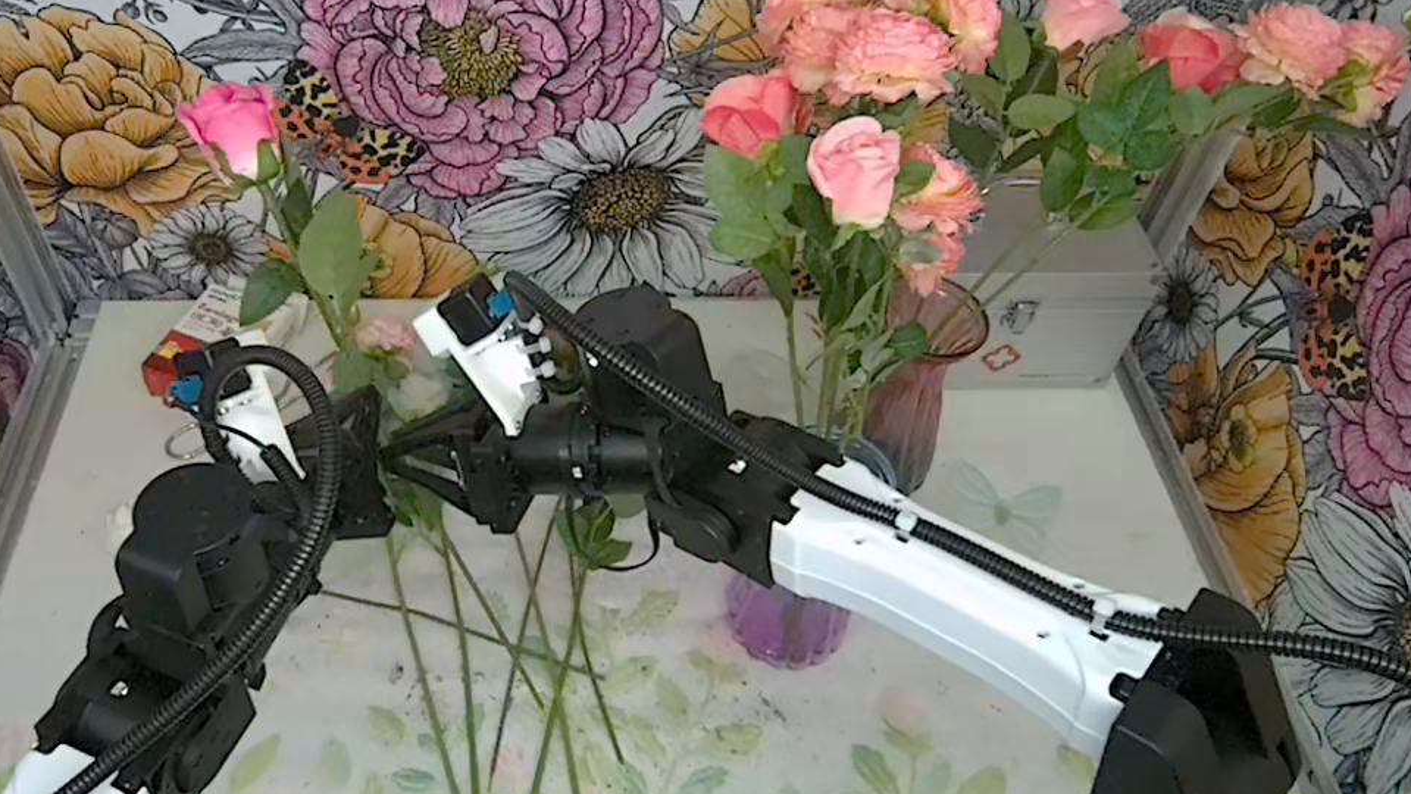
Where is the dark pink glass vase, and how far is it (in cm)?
(907, 396), 98.2 cm
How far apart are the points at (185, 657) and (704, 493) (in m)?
0.28
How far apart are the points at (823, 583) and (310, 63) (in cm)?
72.3
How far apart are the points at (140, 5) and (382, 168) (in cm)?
26.8
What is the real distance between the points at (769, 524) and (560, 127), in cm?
63.8
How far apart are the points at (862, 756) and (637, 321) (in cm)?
49.5
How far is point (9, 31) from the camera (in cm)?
102.4
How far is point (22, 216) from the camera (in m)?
1.16
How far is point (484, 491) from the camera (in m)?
0.68
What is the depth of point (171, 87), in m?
1.06
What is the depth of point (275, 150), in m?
0.65
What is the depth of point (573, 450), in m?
0.66
